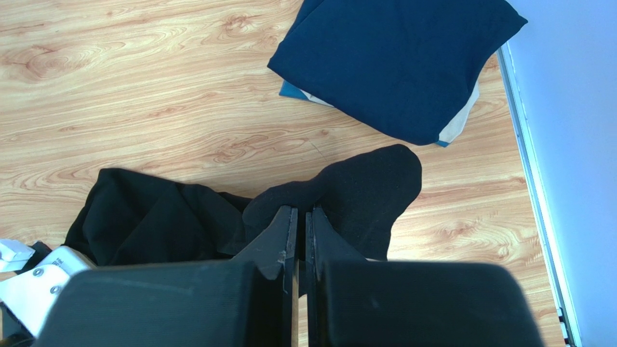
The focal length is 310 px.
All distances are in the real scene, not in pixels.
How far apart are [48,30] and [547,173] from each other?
2.499 ft

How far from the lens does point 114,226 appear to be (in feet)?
1.326

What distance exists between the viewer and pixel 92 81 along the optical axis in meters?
0.455

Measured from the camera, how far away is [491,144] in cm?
43.0

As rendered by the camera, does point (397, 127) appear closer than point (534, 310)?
Yes

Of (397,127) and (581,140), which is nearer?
(397,127)

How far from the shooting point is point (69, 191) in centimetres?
44.4

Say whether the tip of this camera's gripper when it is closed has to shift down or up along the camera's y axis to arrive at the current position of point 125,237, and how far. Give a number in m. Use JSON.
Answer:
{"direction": "down", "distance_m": 0.067}

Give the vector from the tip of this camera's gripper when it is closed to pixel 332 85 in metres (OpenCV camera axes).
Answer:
(0.033, -0.119, 0.213)

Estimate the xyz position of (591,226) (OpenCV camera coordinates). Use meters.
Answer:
(0.365, 0.069, 0.391)

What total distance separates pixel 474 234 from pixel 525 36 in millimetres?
296

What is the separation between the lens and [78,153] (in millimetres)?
447

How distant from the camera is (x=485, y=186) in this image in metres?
0.426

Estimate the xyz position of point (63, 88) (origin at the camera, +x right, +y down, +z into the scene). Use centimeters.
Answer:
(-35.7, -12.4, 45.5)

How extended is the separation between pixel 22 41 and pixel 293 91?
0.417 meters

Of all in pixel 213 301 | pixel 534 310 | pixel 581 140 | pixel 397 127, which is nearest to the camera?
pixel 213 301

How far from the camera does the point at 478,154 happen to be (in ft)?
1.411

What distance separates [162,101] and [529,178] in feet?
1.747

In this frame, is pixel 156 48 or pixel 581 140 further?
pixel 156 48

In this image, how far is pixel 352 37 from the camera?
361 millimetres

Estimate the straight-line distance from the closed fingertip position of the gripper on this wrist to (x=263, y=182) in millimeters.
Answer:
292

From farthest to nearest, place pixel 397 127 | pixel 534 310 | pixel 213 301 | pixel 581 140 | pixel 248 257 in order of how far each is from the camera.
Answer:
1. pixel 534 310
2. pixel 581 140
3. pixel 397 127
4. pixel 248 257
5. pixel 213 301

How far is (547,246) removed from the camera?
1.375 ft

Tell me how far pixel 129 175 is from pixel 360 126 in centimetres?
33.0

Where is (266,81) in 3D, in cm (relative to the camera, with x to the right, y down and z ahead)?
(-5.4, -13.1, 44.7)

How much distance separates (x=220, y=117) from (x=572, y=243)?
1.696ft

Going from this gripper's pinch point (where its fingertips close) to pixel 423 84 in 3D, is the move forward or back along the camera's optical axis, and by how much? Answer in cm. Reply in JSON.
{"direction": "forward", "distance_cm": 19.8}
